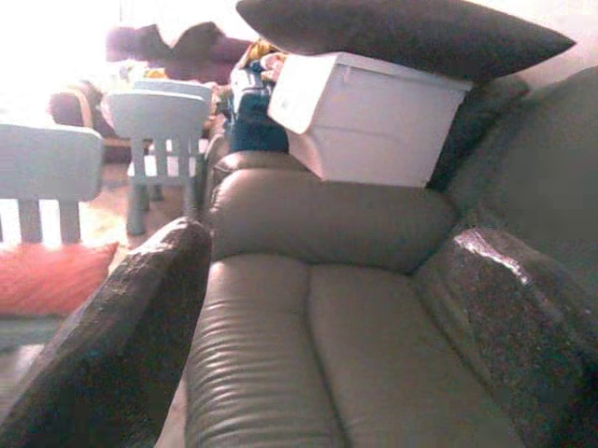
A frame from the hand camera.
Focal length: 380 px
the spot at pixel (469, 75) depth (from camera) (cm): 92.1
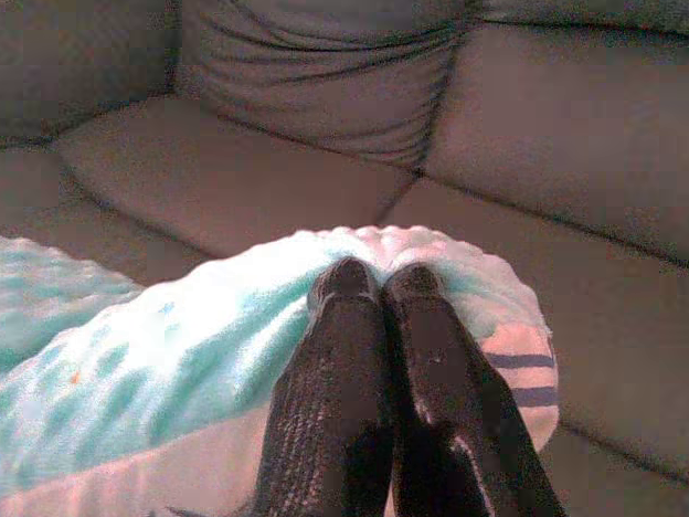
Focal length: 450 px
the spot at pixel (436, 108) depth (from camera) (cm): 73.0
